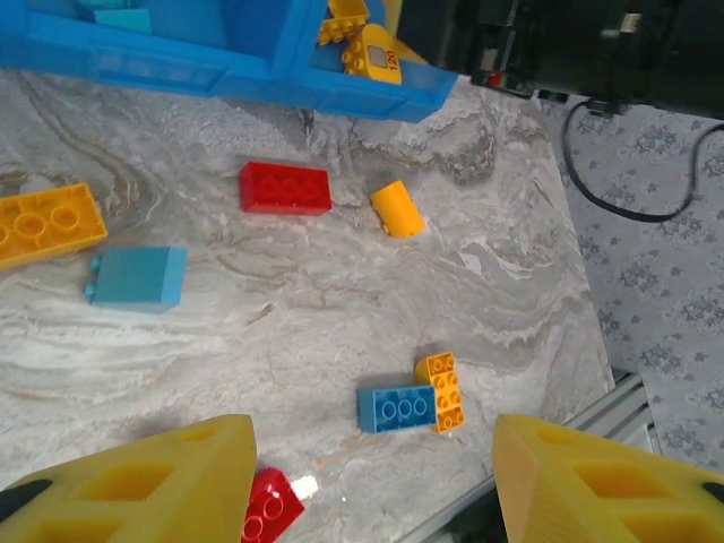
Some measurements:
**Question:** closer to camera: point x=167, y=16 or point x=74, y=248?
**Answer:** Point x=74, y=248.

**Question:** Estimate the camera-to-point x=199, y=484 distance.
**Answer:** Approximately 2.6 in.

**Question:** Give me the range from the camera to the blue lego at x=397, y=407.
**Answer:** Approximately 13.4 in.

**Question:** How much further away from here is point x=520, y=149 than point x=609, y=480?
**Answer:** Approximately 19.3 in.

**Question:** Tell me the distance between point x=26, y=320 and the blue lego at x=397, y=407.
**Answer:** Approximately 9.6 in.

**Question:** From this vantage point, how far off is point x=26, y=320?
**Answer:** Approximately 9.2 in.

